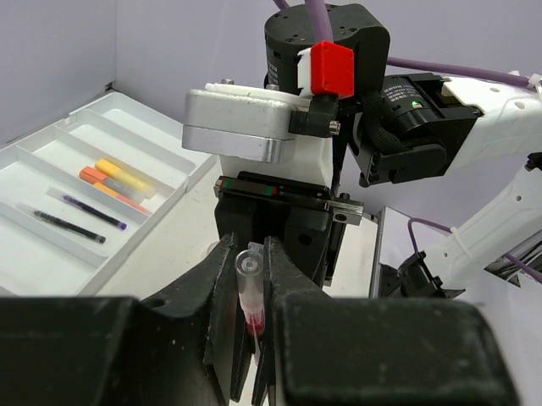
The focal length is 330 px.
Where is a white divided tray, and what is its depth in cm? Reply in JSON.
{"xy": [47, 260], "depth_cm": 46.9}
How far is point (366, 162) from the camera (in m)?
0.249
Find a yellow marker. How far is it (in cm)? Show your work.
Pixel: (107, 168)
Edges: (96, 162), (154, 194)
Apparent span = sqrt((154 - 96)^2 + (194 - 162)^2) = 66 px
Real span: about 11.8 cm
Depth = focal length * real span / apparent span = 330 * 11.8 / 66 = 59.0 cm
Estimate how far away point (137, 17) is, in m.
0.722
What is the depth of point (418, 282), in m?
0.512
